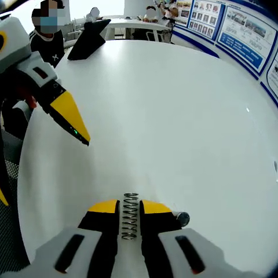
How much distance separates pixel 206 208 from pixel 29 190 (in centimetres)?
23.3

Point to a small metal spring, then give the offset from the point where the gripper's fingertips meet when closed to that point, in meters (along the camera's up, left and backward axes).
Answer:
(128,216), offset (-0.014, 0.005, 0.015)

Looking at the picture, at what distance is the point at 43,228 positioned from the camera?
3.21 inches

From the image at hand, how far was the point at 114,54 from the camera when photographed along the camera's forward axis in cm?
30.8

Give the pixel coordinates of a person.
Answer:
(50, 29)

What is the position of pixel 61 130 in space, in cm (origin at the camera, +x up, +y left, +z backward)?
(1.3, 11.4, -15.3)

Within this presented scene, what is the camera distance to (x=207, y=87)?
0.877 feet

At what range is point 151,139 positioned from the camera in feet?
0.534

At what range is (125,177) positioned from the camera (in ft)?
0.435

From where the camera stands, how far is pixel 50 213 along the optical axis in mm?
95

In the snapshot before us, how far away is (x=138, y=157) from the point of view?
14.7cm

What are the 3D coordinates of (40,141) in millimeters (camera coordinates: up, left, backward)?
(-2, 147, -139)

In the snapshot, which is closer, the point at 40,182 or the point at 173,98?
the point at 40,182

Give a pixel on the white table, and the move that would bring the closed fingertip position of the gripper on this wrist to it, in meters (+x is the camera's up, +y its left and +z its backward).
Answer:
[174, 116], offset (0.104, -0.063, -0.068)

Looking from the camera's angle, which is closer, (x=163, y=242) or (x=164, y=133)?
(x=163, y=242)

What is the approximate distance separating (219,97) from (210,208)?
26.2cm

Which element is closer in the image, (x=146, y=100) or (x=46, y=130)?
(x=46, y=130)

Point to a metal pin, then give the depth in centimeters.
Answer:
[181,219], 6.7 centimeters

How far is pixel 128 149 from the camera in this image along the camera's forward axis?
0.496ft

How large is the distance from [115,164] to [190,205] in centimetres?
10.4

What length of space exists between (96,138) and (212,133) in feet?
0.605
